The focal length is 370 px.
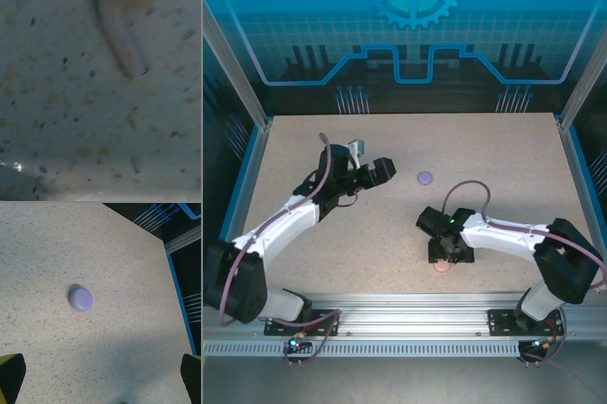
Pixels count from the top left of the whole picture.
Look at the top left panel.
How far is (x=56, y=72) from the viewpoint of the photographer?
10.2 cm

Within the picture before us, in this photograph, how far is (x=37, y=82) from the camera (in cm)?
10.2

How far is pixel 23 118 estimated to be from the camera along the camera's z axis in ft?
0.34

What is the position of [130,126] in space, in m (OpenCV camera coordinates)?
(0.008, 0.008, 0.110)

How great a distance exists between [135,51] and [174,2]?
1.7cm

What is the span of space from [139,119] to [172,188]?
25mm

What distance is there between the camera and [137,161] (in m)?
0.11

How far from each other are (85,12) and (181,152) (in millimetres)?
50

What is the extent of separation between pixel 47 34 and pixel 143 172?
0.05 metres

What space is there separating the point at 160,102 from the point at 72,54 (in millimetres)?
29

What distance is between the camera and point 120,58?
0.10 metres

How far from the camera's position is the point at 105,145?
110 mm

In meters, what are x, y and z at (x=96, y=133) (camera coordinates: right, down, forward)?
(-0.001, 0.010, 0.108)

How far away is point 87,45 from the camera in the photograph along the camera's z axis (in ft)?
0.33

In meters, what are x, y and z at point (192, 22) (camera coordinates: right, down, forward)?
(0.024, -0.021, 0.105)

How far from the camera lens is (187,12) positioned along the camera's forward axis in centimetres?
10.4

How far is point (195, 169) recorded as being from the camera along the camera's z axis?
0.381ft
